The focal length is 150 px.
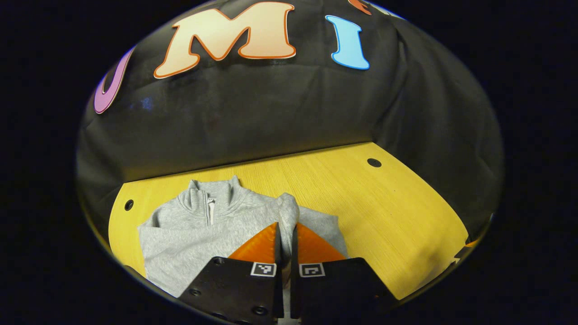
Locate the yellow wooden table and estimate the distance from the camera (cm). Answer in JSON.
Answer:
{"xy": [384, 216], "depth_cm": 25.2}

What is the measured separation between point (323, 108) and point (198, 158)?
14.97 inches

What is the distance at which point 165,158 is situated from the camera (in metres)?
0.296

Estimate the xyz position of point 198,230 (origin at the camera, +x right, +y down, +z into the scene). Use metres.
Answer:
(-0.160, 0.131, 0.193)

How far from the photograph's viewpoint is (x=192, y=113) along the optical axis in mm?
263

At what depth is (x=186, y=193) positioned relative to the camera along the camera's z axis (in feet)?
0.843

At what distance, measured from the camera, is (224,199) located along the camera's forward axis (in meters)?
0.262

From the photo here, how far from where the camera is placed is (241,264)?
0.061 m

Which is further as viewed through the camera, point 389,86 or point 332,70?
point 389,86

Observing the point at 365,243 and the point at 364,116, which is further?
the point at 364,116

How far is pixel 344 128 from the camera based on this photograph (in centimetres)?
44.3

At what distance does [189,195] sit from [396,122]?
79.5 centimetres

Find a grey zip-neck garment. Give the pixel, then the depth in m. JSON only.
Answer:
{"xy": [198, 229], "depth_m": 0.194}

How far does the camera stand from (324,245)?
3.72 inches

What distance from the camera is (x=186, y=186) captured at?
0.306 metres

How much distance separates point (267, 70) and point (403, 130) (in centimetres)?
64.2

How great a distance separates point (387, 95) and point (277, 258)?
0.648m

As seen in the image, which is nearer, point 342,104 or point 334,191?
point 334,191

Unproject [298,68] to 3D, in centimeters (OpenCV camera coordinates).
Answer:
(2.4, -26.8, 28.0)
